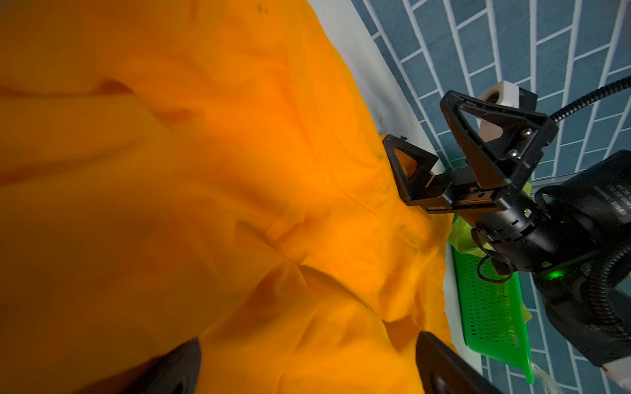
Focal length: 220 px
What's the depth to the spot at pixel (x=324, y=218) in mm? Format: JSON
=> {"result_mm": 163}
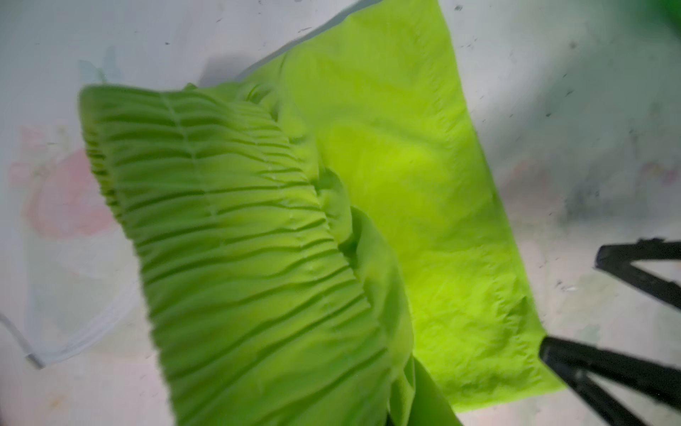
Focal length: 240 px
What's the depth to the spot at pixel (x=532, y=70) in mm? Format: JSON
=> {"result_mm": 188}
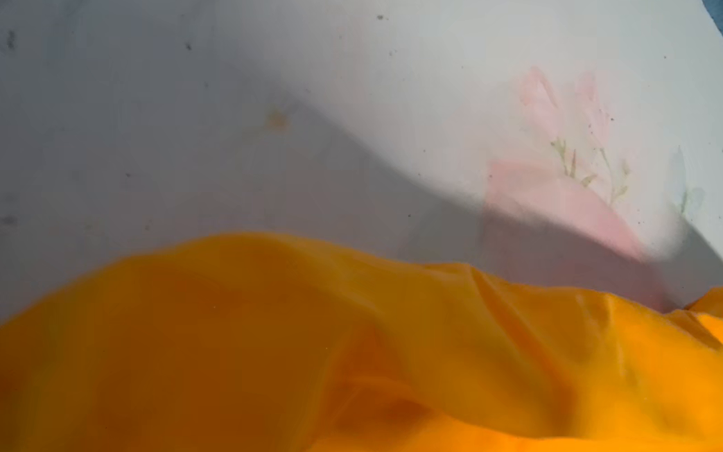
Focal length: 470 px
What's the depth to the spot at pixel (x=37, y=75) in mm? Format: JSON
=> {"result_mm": 98}
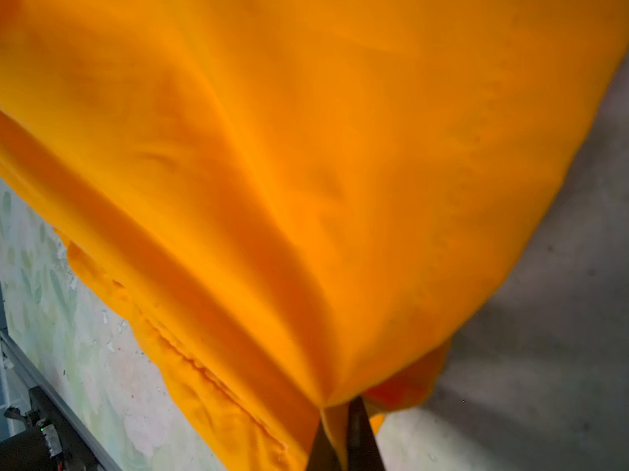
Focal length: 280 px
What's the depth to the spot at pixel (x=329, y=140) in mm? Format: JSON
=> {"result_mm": 85}
